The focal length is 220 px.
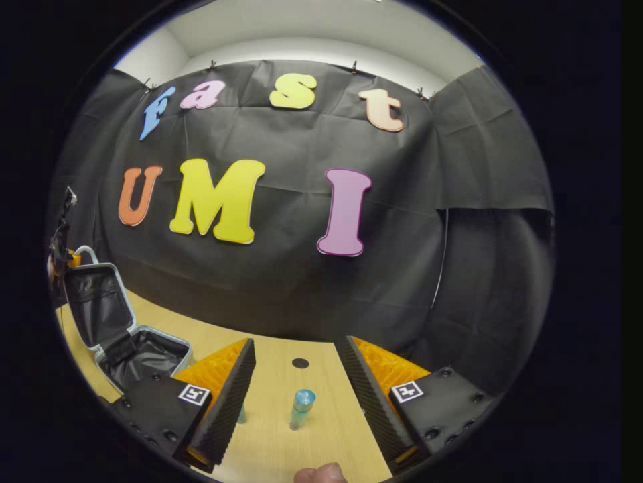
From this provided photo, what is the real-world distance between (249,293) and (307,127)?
0.71 m

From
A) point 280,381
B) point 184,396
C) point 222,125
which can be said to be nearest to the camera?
point 184,396

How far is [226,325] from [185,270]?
0.946ft

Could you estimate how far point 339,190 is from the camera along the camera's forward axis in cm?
71.6

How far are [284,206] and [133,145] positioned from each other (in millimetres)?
804

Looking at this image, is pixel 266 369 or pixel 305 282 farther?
pixel 305 282

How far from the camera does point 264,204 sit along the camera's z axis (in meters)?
0.71

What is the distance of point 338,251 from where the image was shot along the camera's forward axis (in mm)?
723

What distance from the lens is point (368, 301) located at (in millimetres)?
764

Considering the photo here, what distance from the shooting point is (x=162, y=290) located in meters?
0.68

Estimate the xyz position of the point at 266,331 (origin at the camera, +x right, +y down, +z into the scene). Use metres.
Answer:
(-0.202, 0.378, 0.742)

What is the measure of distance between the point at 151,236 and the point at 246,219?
40.1 centimetres

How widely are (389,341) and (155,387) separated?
91.3 centimetres

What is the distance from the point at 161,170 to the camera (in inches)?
25.57

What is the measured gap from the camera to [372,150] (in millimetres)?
730

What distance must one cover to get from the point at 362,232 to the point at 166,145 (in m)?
0.86

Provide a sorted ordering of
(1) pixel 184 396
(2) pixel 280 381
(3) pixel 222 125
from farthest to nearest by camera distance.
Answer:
(3) pixel 222 125 > (2) pixel 280 381 > (1) pixel 184 396

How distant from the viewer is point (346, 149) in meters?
0.72

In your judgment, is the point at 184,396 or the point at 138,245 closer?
the point at 184,396

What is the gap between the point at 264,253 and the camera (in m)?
0.71

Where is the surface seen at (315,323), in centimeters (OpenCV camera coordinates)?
(-1.8, 33.6, 75.0)

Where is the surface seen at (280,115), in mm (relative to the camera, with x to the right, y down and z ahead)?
(-133, -541, 691)

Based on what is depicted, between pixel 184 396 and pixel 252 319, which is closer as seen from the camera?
pixel 184 396
